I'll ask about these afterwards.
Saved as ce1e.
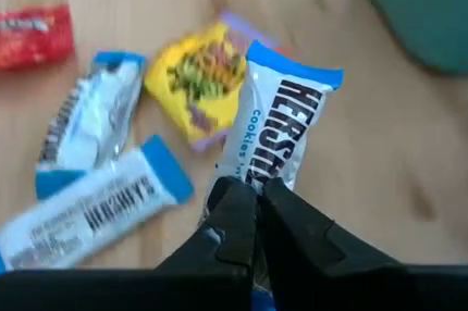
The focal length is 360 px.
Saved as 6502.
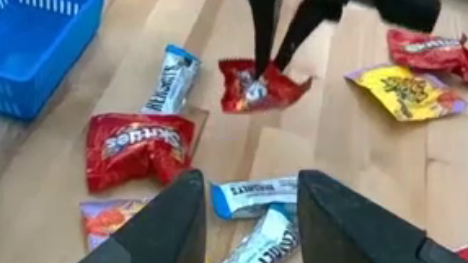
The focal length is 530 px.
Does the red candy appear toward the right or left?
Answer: left
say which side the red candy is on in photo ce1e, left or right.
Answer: left
